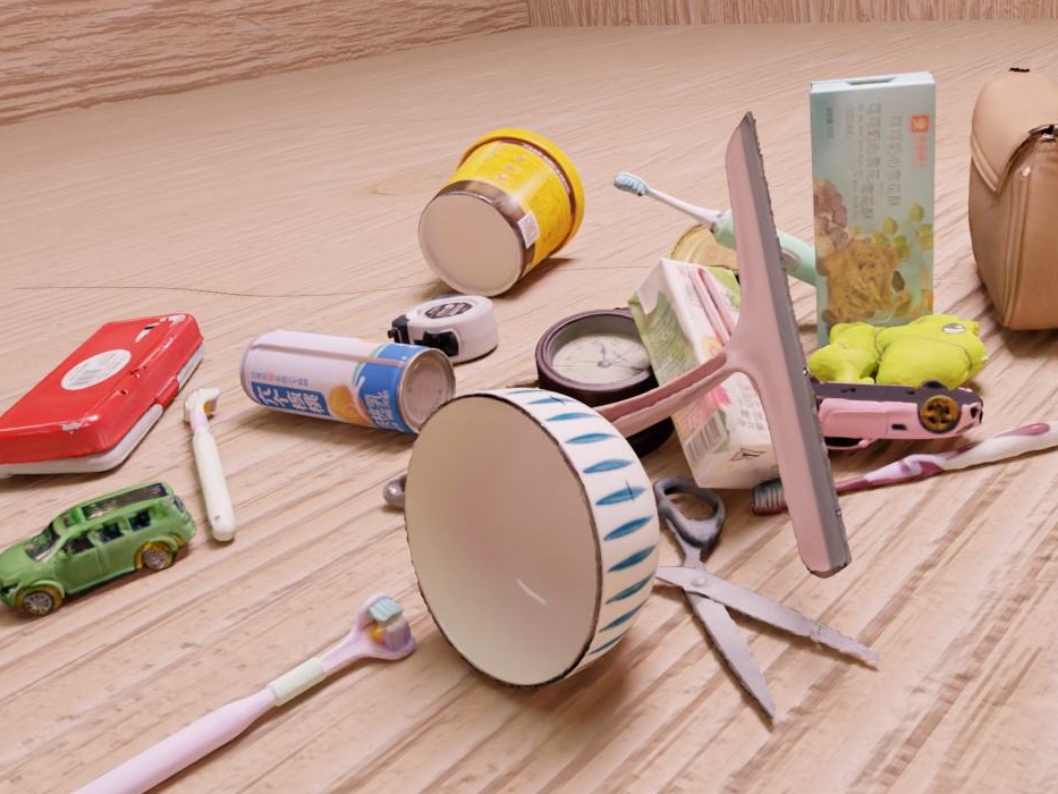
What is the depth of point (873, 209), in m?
0.64
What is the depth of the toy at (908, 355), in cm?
62.9
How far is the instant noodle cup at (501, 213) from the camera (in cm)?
87.9
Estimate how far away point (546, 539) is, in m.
0.39
